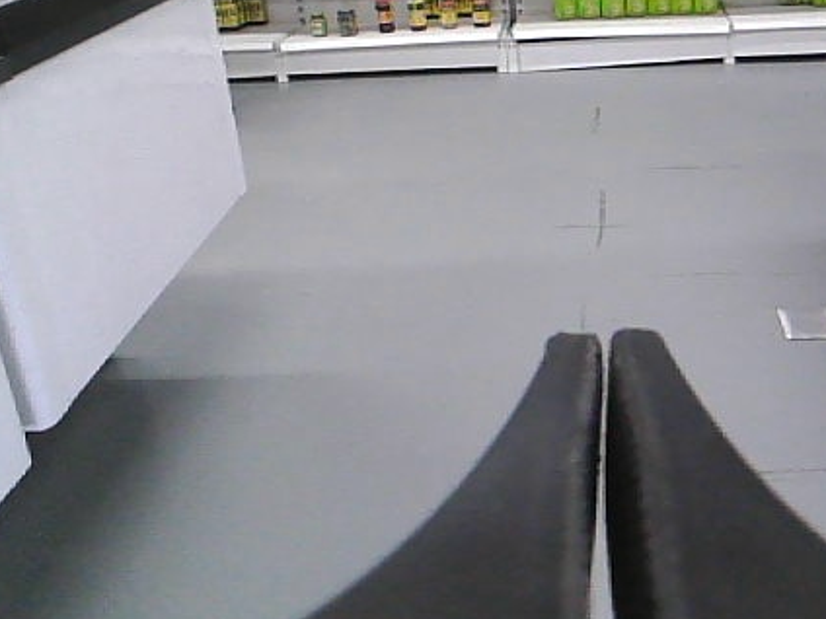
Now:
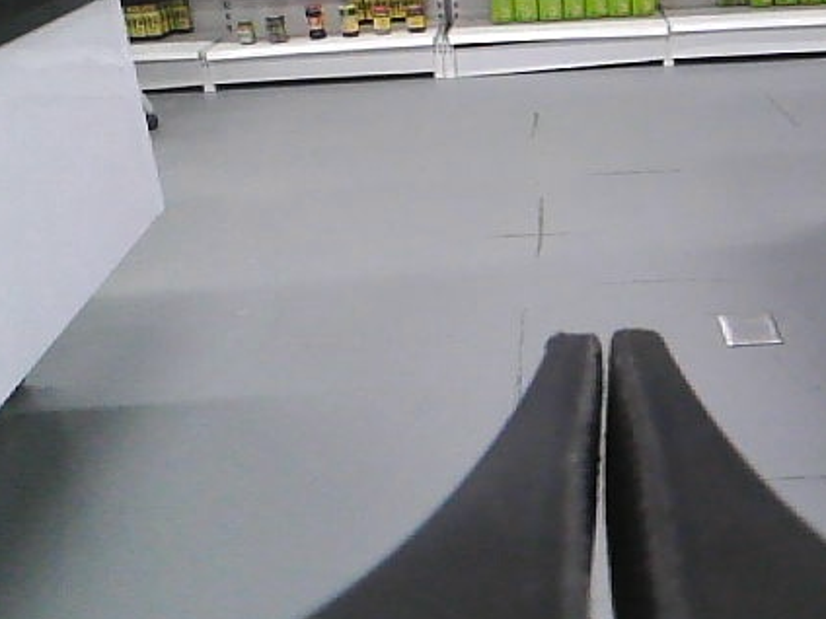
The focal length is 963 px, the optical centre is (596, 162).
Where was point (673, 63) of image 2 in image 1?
[734, 61]
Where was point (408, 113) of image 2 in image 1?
[472, 106]
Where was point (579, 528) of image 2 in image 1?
on the gripper
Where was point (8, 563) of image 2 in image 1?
[98, 520]
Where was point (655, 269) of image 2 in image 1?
[715, 263]
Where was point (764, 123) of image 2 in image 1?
out of view
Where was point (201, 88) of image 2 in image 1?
[275, 78]
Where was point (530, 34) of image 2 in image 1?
[593, 30]
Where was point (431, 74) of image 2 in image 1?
[494, 69]
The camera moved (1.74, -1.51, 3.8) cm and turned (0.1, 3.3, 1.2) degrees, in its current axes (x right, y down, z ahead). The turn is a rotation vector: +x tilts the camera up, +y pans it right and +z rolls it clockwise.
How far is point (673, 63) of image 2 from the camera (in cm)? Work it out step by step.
Same point in image 1: (734, 61)
Lens distortion: small
With the camera's turn undone = (734, 61) rotated by (-0.1, -3.3, -1.2) degrees = (676, 61)
Shift in x = 676 − 673 = 3 px, too small to triangulate
Estimated depth ≈ 394.3 cm
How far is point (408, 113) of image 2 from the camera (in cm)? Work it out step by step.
Same point in image 1: (472, 106)
Lens distortion: small
With the camera's turn undone = (472, 106) rotated by (-0.1, -3.3, -1.2) degrees = (414, 110)
Shift in x = 414 − 408 = 6 px, too small to triangulate
Estimated depth ≈ 350.3 cm
